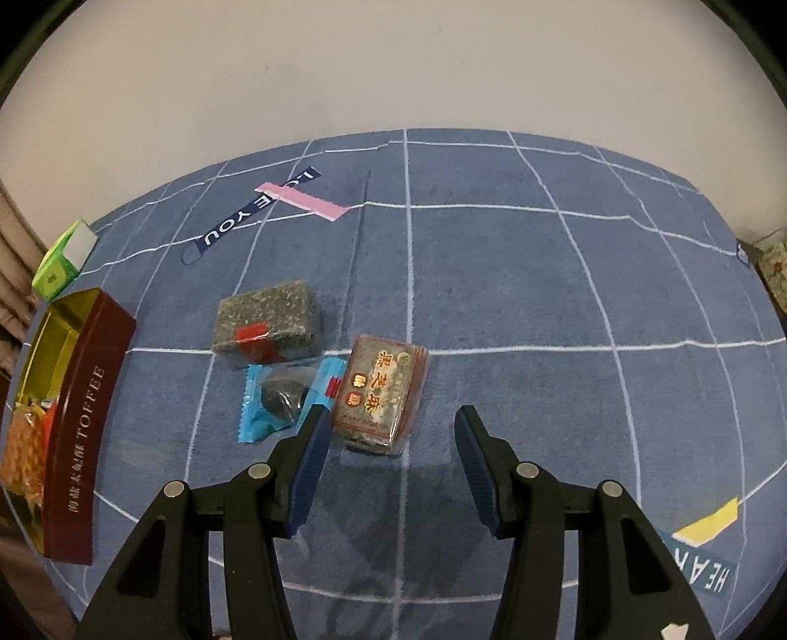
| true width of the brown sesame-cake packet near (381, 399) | 34 mm. |
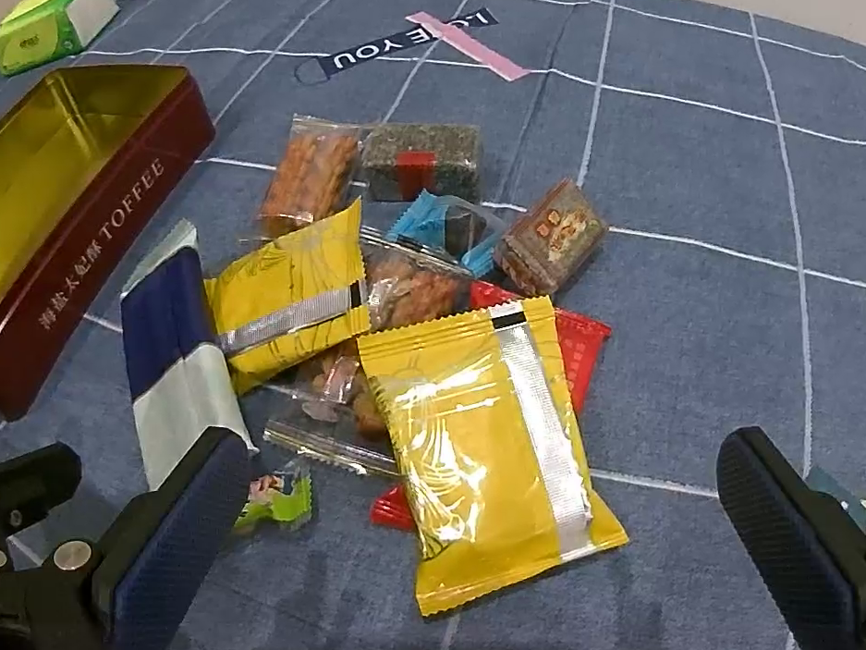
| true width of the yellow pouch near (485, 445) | 60 mm. |
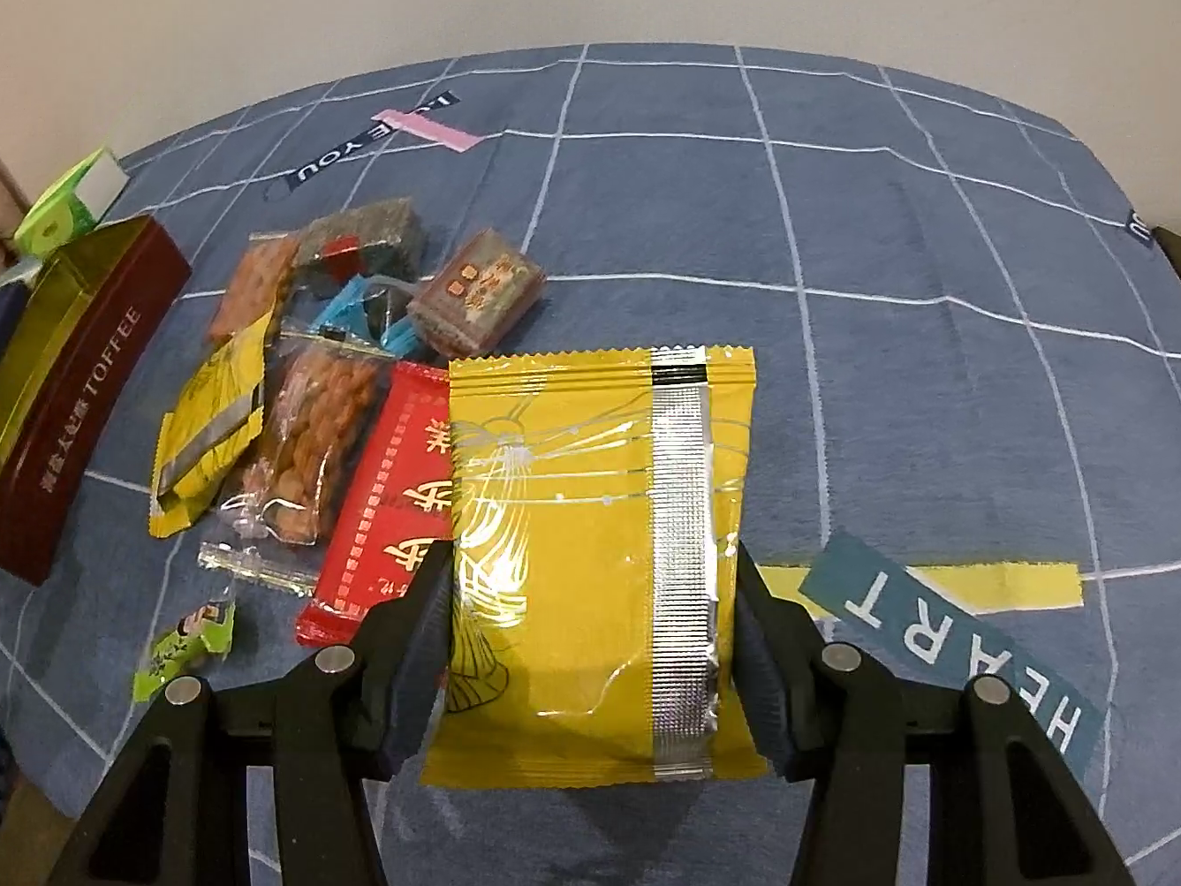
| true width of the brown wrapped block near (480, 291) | 35 mm. |
